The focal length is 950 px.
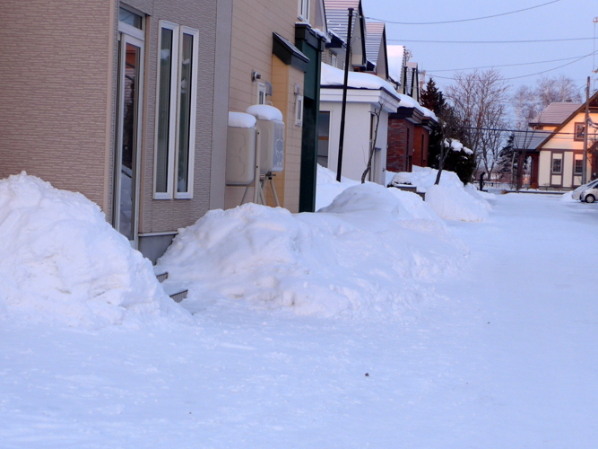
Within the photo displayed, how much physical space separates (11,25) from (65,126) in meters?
1.08

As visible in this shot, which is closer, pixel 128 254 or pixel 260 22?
pixel 128 254

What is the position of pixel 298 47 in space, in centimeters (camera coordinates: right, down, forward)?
(-2, -343, 1857)

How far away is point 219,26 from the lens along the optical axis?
1252 cm

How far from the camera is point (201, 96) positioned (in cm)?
1172

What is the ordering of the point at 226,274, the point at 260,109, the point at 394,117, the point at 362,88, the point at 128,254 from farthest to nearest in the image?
the point at 394,117
the point at 362,88
the point at 260,109
the point at 226,274
the point at 128,254

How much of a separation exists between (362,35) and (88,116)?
32.7 metres

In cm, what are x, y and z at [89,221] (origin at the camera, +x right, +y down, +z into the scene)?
(-187, -3, 837)

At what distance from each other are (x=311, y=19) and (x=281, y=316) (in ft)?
41.3

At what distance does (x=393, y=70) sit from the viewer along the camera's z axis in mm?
50643

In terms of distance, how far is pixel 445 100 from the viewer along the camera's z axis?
214ft

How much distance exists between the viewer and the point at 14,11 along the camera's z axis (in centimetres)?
893

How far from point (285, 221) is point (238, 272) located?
3.78 ft

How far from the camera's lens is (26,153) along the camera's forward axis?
29.3ft

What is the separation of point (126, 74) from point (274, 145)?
415 centimetres

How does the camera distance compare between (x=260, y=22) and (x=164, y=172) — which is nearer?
(x=164, y=172)

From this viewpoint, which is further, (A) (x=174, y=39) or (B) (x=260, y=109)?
(B) (x=260, y=109)

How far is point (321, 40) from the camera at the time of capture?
1979 centimetres

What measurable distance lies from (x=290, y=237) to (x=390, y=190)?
1302 centimetres

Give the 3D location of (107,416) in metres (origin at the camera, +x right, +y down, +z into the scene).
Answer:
(-1.13, 1.12, 5.48)

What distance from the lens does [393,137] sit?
41515 mm

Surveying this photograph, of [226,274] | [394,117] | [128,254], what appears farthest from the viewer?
[394,117]

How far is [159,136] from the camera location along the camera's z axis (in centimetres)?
1098
